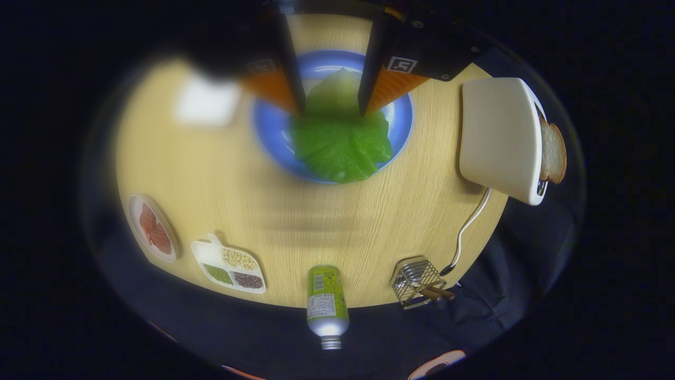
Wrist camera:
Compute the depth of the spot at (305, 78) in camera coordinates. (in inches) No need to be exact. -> 7 inches.
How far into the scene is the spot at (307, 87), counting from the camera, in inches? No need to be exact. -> 7 inches.
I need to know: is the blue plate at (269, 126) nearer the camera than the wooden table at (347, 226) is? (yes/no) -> Yes.
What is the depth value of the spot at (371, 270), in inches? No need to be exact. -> 12 inches.
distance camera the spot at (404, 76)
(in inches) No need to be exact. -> 3 inches.
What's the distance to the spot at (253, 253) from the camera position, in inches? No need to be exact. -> 11 inches.
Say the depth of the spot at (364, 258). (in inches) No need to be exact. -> 12 inches.
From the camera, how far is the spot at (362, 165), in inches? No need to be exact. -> 8 inches.
